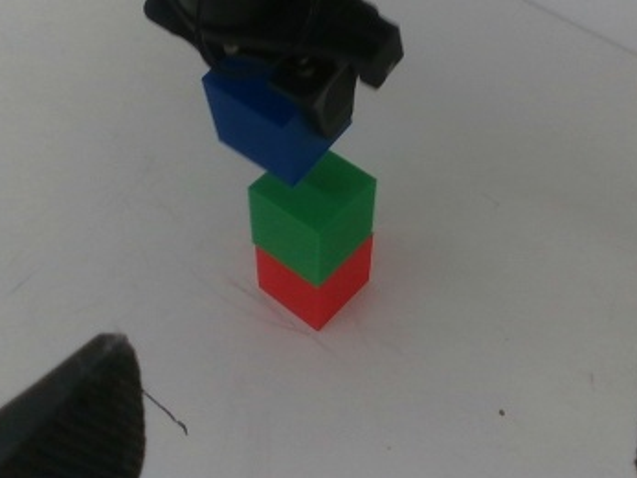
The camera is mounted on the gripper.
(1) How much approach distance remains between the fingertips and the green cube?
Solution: 30.1 cm.
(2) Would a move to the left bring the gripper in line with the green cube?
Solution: Yes.
